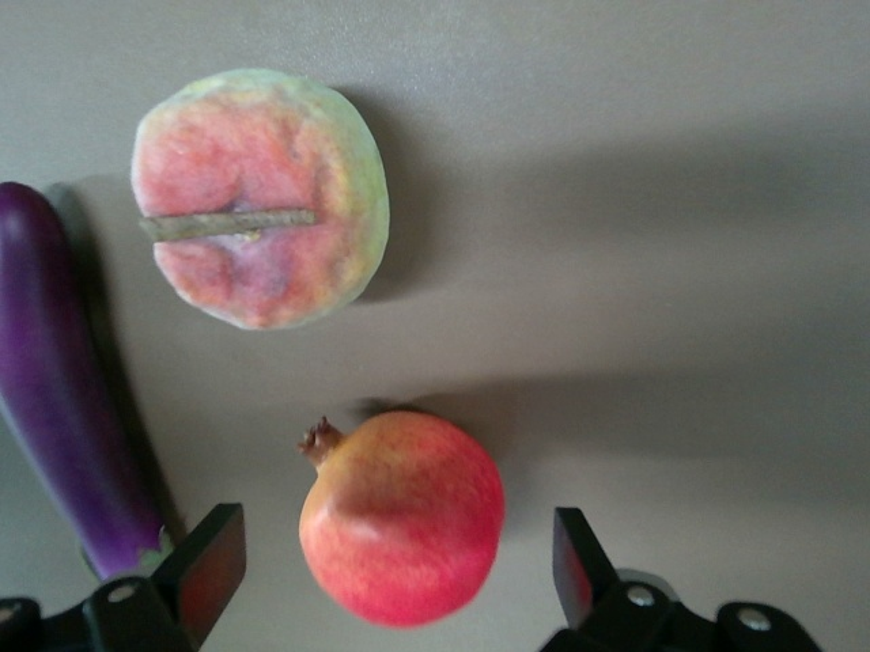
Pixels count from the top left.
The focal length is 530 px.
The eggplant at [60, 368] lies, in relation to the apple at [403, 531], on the left side of it in the image.
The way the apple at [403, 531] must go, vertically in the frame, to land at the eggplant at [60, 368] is up.
